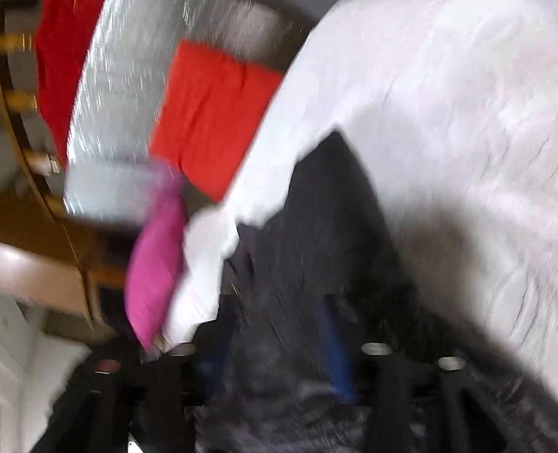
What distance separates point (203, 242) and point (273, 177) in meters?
0.27

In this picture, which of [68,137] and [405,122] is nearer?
[405,122]

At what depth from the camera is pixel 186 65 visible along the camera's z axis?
0.55m

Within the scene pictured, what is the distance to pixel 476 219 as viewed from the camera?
0.429 ft

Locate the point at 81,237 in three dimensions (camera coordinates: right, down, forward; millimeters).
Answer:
(-833, 41, 852)

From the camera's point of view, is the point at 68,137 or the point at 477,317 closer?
the point at 477,317

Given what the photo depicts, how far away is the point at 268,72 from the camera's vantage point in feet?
1.66

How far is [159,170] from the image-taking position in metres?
0.81

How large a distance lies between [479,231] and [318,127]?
0.25 meters

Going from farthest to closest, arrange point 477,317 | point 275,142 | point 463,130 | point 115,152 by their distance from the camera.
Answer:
point 115,152 > point 275,142 > point 463,130 > point 477,317

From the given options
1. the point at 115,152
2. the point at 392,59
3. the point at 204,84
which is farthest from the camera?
the point at 115,152

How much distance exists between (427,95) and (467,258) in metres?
0.14

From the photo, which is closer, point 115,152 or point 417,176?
point 417,176

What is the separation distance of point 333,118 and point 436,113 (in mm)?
155

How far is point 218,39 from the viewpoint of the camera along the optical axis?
1.845ft

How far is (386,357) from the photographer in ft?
0.22

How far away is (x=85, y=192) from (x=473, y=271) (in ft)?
3.52

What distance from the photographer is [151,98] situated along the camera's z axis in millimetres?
639

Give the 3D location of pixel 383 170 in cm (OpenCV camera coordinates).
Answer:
(9.3, -5.0, 21.2)

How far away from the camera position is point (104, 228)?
2.931 feet

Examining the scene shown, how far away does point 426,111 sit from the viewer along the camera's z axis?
17.5cm

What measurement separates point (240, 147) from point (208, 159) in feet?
0.34

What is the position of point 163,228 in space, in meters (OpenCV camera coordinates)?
(-0.326, 0.004, 0.681)
